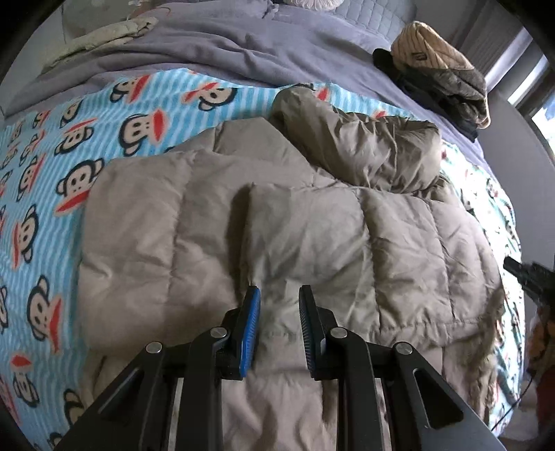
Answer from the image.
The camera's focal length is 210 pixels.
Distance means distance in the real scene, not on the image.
The Euclidean distance from the spot at pixel (353, 193) to the spot at pixel (303, 201) measures 48 mm.
In this image, the depth of the spot at pixel (312, 227) is roughly 153 mm.
From the viewpoint of this photo, the spot at pixel (264, 312) is 138 mm away.
From the lens, the spot at pixel (303, 201) is about 157 mm away.
distance from the spot at pixel (412, 249) to the spot at pixel (312, 227) is roughly 95 mm
From the lens, the spot at pixel (315, 217) is about 155 mm away.
The distance between the camera and the spot at pixel (412, 249) comes out to 162 mm.
